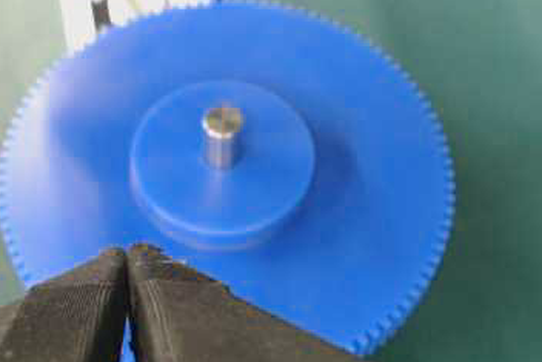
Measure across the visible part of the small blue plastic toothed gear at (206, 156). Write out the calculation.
Actual size ≈ 15.0 cm
Edges: (15, 116), (451, 208)
Size in pixels = √((451 - 15)² + (208 - 116)²) = 446 px
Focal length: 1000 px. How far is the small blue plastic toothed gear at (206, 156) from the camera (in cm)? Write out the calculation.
Depth = focal length · actual size / size in pixels = 1000 · 15.0 / 446 = 33.6 cm
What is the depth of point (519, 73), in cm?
41.1
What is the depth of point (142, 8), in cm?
41.4
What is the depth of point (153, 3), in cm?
41.6
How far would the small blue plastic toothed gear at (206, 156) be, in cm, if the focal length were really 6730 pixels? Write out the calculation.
Depth = focal length · actual size / size in pixels = 6730 · 15.0 / 446 = 226.3 cm
